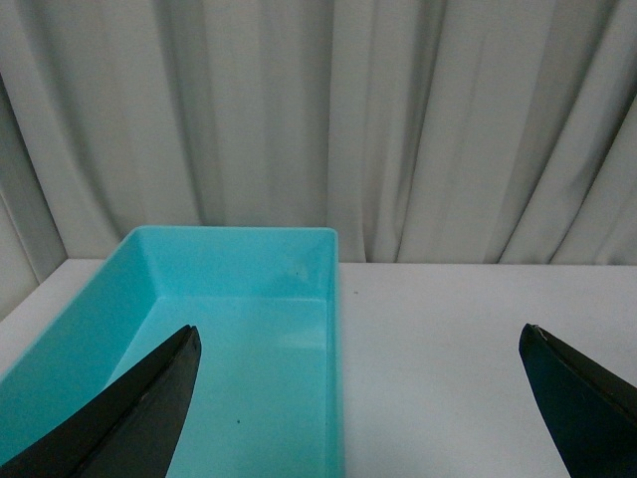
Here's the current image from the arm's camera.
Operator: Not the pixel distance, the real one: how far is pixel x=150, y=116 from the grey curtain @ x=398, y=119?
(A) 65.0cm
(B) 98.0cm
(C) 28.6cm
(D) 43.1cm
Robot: C
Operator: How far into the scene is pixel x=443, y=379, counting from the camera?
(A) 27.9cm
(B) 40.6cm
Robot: B
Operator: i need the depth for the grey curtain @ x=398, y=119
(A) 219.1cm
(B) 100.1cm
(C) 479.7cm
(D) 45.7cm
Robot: D
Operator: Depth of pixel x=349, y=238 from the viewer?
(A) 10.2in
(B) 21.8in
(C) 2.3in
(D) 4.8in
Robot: B
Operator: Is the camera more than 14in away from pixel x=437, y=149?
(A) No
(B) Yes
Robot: B
